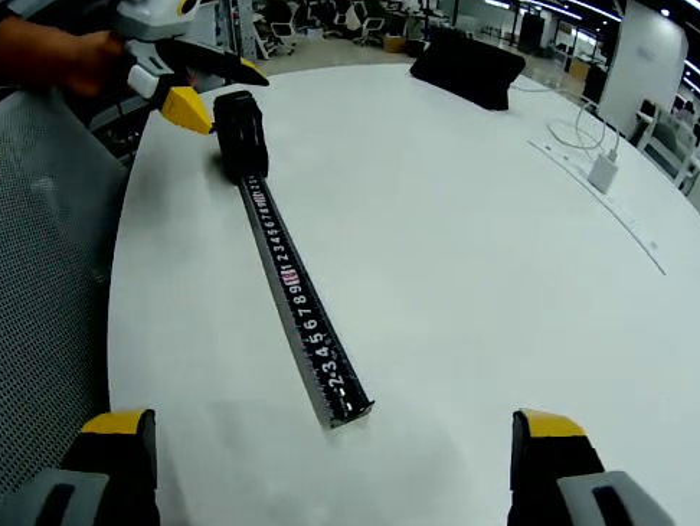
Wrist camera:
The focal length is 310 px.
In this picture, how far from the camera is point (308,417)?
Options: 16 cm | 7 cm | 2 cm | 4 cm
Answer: 16 cm
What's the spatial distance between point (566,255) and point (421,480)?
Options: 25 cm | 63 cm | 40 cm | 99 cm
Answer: 25 cm
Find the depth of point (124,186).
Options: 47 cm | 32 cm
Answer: 32 cm
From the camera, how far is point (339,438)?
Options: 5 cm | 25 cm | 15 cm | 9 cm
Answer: 15 cm
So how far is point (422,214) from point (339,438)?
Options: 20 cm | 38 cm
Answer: 20 cm
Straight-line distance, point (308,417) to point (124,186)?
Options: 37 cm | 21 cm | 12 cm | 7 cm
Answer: 37 cm
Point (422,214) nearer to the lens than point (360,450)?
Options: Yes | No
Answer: No
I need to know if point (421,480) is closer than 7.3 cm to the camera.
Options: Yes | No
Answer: No
